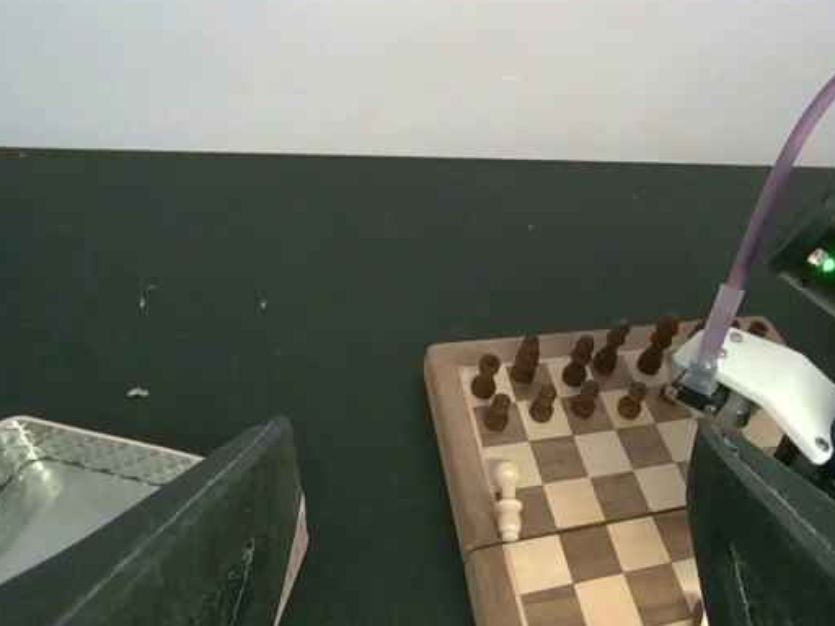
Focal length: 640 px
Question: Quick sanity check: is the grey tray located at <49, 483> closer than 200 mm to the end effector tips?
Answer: no

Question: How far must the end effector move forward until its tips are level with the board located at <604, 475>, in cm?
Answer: 22.5

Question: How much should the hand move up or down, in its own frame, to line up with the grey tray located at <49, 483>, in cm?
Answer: 20.8 down

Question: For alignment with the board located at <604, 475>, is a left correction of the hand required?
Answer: no

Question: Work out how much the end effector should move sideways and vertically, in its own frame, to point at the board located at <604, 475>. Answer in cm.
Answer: 6.6 right, then 23.2 down

